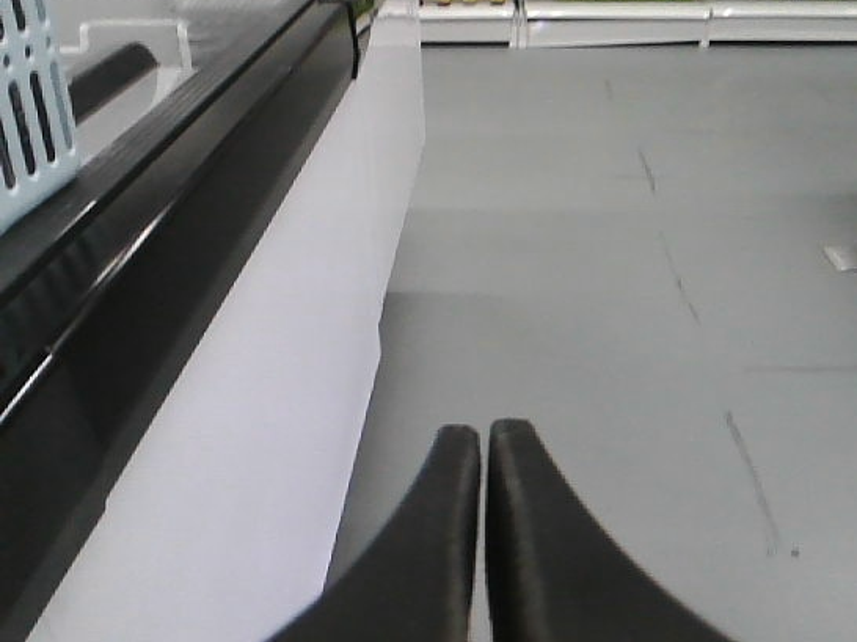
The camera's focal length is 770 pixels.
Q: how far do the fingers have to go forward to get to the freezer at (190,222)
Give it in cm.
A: Around 29.3 cm to go.
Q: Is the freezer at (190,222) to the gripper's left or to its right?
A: Left, no doubt.
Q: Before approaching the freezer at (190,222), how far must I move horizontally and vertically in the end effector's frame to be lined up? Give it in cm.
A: Go 14.9 cm left and 4.9 cm down.
